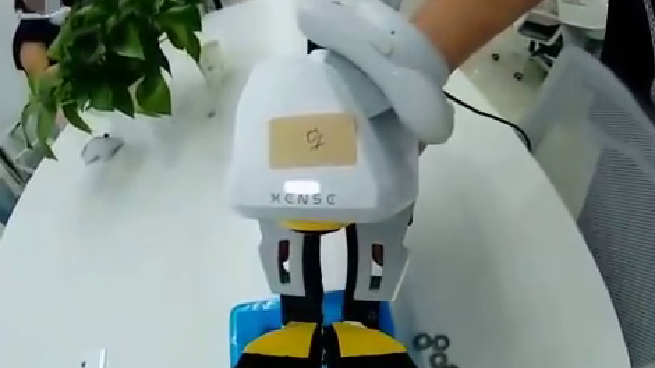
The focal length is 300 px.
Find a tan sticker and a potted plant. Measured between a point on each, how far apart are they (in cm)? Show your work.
Tan sticker: at (321, 140), depth ≈ 8.3 cm
Potted plant: at (110, 60), depth ≈ 32.1 cm
Offset across the image ≈ 36.1 cm
Depth offset = 32.1 − 8.3 = 23.8 cm
Straight-line distance = √(offset across the image² + depth offset²) = √(36.1² + 23.8²) = 43.2 cm
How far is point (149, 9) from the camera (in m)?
0.335
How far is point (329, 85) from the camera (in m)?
0.085
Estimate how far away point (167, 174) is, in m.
0.422
